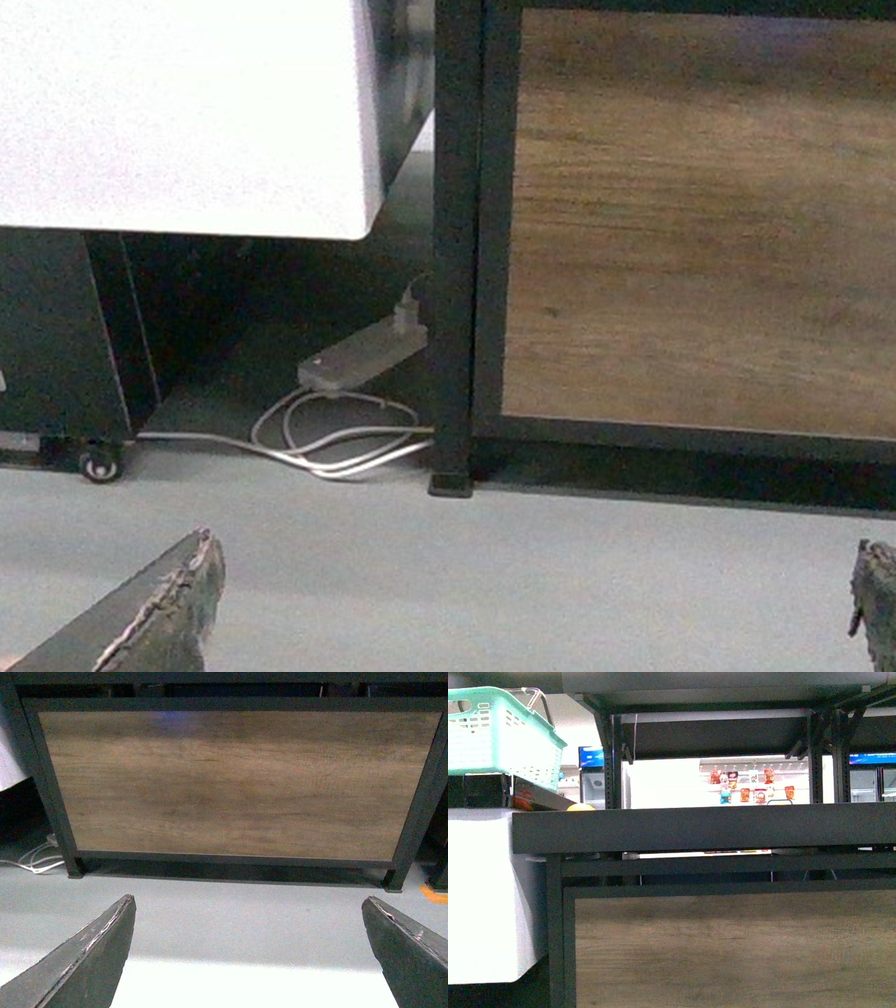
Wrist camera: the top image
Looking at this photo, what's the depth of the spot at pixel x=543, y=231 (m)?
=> 0.749 meters
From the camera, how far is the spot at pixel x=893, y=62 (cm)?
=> 65.6 centimeters
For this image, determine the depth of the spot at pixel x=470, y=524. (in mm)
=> 873 millimeters
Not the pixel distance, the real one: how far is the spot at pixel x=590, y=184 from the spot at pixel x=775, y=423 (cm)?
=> 32.9 centimeters
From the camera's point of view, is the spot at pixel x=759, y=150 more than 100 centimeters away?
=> nope
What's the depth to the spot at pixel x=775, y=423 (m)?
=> 0.824 meters
